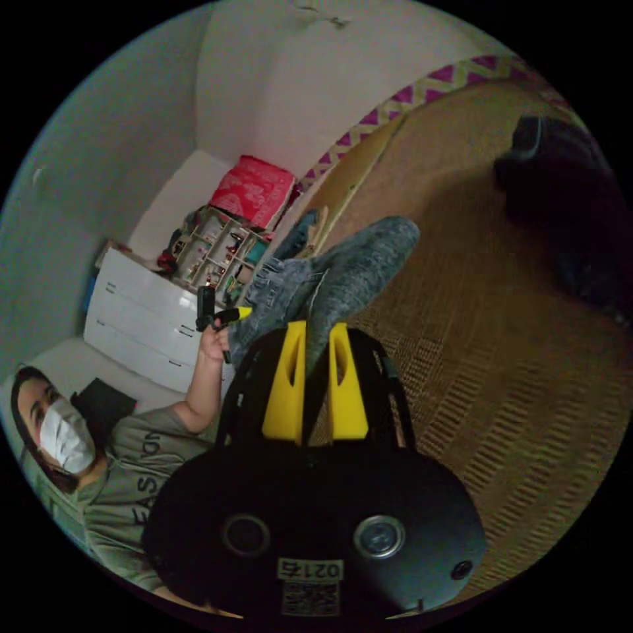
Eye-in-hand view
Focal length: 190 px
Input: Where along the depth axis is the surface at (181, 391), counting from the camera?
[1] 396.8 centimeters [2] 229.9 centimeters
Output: 2
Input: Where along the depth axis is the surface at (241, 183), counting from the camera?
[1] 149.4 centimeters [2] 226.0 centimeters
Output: 2
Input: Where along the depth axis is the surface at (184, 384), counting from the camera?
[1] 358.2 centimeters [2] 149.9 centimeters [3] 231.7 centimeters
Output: 3
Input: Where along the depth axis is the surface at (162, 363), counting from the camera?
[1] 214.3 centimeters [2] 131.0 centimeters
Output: 1
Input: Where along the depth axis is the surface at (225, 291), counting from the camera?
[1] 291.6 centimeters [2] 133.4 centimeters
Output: 1
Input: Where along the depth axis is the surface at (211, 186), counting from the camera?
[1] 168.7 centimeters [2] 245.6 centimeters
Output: 2
